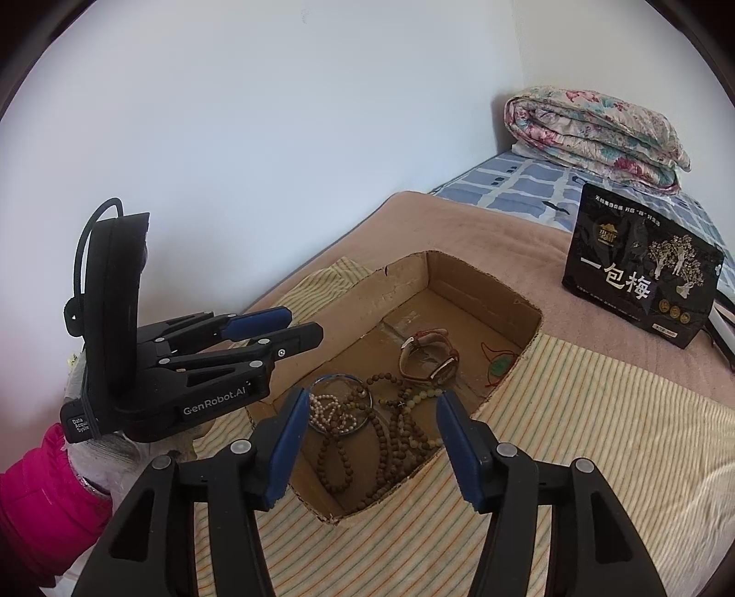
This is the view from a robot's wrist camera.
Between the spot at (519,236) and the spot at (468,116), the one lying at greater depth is the spot at (468,116).
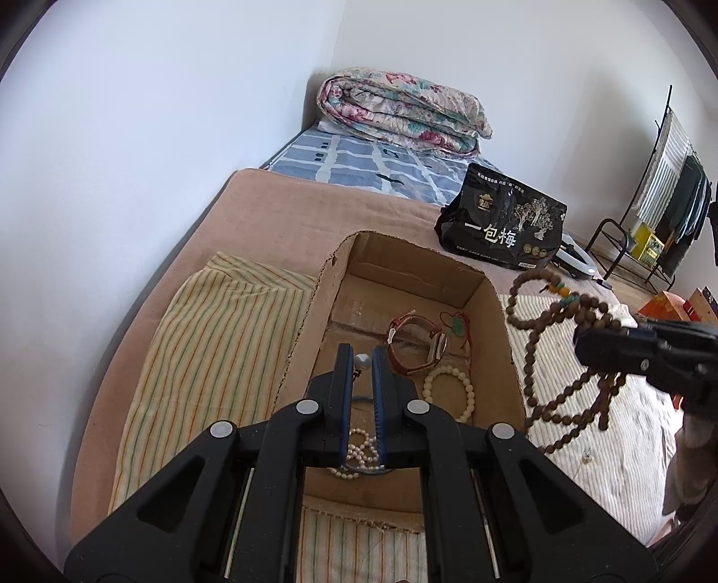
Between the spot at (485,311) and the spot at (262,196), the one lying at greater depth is the spot at (262,196).
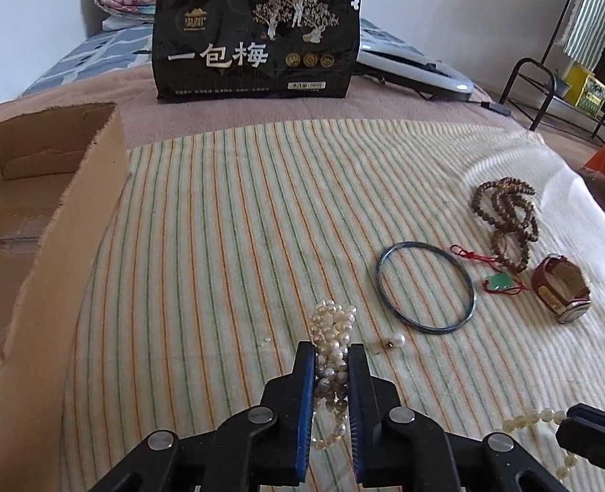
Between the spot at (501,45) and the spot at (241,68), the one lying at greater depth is the spot at (501,45).
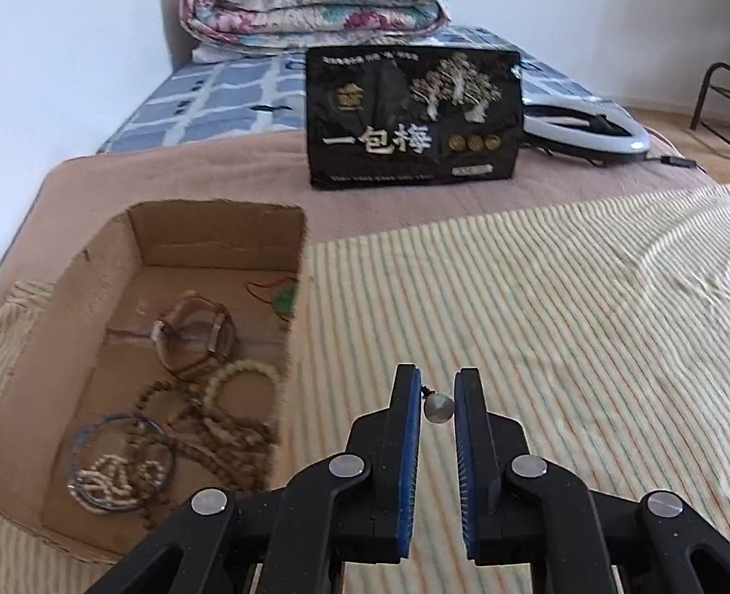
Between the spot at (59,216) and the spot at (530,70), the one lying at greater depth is the spot at (530,70).
